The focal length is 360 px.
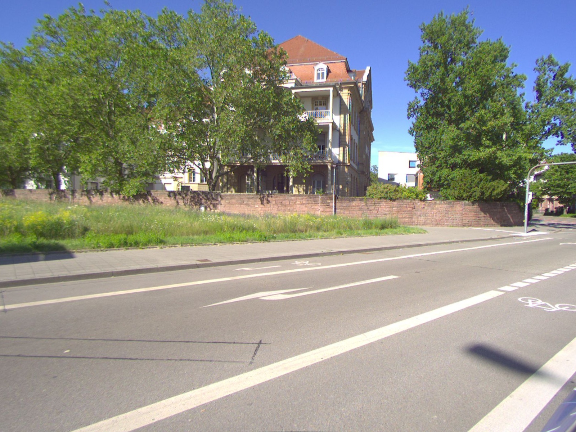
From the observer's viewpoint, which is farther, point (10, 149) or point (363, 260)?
point (10, 149)

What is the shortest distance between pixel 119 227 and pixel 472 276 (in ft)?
36.4

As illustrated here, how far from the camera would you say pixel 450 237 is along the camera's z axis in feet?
62.6

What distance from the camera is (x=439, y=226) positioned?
27.9 meters

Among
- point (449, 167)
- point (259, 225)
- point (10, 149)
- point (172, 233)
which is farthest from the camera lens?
point (10, 149)

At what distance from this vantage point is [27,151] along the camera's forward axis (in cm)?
3874

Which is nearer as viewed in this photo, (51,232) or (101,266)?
(101,266)

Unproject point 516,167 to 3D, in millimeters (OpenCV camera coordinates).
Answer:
(20146, -4130, 30805)

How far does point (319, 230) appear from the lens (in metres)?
18.4

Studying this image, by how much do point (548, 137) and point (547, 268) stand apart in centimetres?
2839

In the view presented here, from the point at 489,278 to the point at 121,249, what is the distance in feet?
33.1

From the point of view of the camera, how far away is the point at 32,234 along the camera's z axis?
10.7 m

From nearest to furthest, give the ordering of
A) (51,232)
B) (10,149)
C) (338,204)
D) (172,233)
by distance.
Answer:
(51,232)
(172,233)
(338,204)
(10,149)

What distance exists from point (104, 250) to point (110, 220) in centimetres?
233

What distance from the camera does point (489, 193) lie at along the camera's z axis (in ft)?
100

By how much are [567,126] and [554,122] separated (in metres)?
1.06

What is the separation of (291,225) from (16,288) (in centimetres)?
1173

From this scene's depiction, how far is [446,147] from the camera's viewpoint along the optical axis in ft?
113

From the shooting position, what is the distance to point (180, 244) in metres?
12.1

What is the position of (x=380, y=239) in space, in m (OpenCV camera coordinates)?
(4.30, 1.04, 16.53)

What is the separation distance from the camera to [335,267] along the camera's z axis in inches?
374

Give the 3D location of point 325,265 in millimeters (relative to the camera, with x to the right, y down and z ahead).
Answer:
(1057, 1320, 9838)
